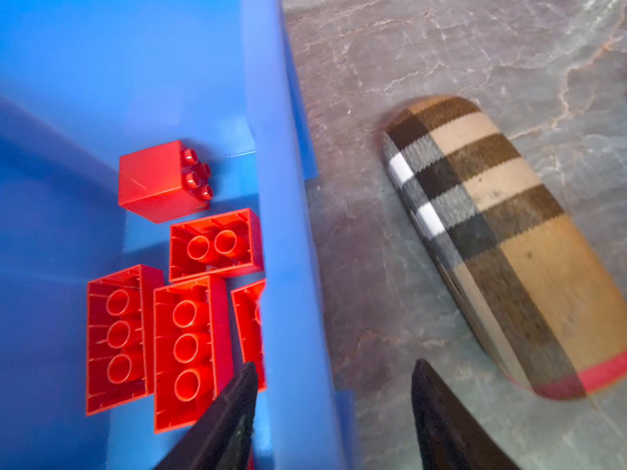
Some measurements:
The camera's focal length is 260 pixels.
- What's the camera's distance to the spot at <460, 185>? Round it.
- Around 5 inches.
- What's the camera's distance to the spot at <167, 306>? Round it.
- Around 6 inches.
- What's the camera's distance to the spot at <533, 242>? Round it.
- Around 5 inches.
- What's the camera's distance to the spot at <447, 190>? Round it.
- Around 5 inches.
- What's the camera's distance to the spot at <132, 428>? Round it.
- Around 6 inches.
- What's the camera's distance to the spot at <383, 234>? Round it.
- Around 7 inches.
